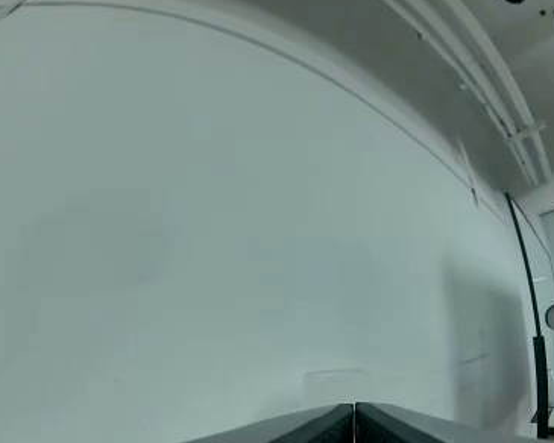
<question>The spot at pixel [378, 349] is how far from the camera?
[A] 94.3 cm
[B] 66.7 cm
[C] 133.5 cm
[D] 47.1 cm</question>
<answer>D</answer>
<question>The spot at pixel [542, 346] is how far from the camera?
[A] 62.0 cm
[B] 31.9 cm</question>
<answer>B</answer>
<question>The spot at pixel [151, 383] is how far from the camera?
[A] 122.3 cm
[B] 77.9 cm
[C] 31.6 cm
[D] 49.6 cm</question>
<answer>C</answer>
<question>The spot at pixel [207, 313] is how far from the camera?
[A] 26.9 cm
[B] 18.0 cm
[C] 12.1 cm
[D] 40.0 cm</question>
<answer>D</answer>
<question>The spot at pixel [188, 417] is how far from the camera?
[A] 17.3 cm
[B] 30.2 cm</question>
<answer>B</answer>
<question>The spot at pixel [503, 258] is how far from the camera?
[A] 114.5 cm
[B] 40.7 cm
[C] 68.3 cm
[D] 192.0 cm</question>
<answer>A</answer>
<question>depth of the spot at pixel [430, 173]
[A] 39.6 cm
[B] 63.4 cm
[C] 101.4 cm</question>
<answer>C</answer>
